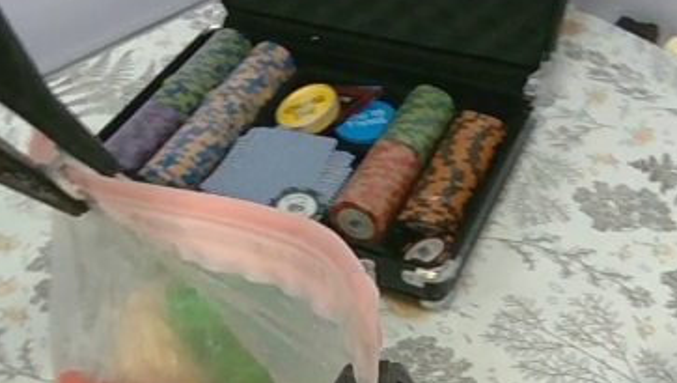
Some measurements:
- So which is further, the spot at pixel (349, 12) or the spot at pixel (532, 208)?
= spot at pixel (349, 12)
- The spot at pixel (664, 4): how much farther than the spot at pixel (534, 240)? (in millimetres) Roughly is fine. Just the number.
= 159
- What depth would a depth sensor at the camera report for the spot at pixel (455, 45)? (in millimetres) Roughly is fine. Just the number.
= 656
- Estimate the distance from the camera to the spot at pixel (422, 361). (in millimetres) Roughly is fine. Just the number.
= 490
- I'd like to know the distance between the spot at pixel (664, 4) and the spot at pixel (534, 240). (in millimetres) Roughly is fine. Just the number.
= 295
